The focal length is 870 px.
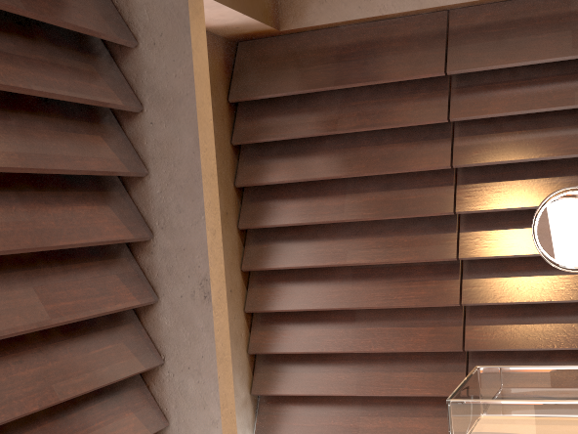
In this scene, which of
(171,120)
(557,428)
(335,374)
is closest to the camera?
(557,428)

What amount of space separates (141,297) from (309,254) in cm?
140

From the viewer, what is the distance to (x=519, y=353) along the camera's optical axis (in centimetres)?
355

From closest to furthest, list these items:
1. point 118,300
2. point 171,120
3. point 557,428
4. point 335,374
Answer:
point 557,428
point 118,300
point 171,120
point 335,374

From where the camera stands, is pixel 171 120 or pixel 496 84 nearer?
pixel 171 120

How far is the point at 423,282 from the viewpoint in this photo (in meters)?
3.65

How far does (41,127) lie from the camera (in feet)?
7.33

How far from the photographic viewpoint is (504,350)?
11.5 feet

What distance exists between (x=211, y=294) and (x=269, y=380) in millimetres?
1466

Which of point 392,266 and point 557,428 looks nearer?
point 557,428

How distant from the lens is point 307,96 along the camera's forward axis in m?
3.87

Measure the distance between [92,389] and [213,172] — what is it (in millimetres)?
741

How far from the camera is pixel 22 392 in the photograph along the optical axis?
2.03 metres

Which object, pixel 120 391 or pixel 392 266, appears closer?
pixel 120 391

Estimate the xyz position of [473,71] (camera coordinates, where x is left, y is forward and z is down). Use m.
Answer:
(-0.76, 3.61, -0.60)

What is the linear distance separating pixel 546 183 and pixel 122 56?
5.82ft

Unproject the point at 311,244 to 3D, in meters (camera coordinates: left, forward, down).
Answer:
(-0.10, 3.83, 0.12)

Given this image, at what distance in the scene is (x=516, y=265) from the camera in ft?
11.6

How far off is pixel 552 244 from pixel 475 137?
5.81 feet

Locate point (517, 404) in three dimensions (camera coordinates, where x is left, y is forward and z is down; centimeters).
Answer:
(-42, 156, 34)

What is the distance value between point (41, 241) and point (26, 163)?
7.5 inches

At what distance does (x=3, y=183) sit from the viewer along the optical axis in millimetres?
2126

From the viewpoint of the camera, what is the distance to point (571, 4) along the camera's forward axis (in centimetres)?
348
